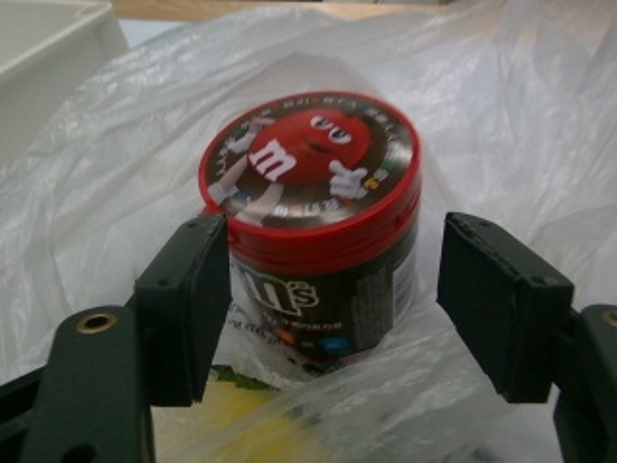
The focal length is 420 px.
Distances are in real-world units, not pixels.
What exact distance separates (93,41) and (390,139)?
0.172m

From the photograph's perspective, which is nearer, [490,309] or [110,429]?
[110,429]

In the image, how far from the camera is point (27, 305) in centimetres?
19.0

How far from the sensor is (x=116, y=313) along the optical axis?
0.068 m

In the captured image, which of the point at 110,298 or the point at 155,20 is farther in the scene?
the point at 155,20

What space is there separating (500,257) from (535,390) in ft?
0.083

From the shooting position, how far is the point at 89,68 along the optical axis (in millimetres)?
215

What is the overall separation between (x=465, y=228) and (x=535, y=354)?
0.030 meters

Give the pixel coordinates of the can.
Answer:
[319, 184]

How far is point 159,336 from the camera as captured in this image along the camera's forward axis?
0.230 ft

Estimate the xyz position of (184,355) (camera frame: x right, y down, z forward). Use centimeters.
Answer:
(-2.1, 2.1, 7.1)

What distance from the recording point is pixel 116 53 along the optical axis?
225mm

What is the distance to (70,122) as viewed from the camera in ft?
0.705

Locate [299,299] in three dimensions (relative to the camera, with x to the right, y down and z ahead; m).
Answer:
(-0.003, 0.020, 0.125)

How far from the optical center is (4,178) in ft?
0.633

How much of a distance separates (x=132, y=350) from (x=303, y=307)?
72 mm

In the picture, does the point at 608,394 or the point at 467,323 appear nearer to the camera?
the point at 608,394

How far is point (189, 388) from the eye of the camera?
0.072m
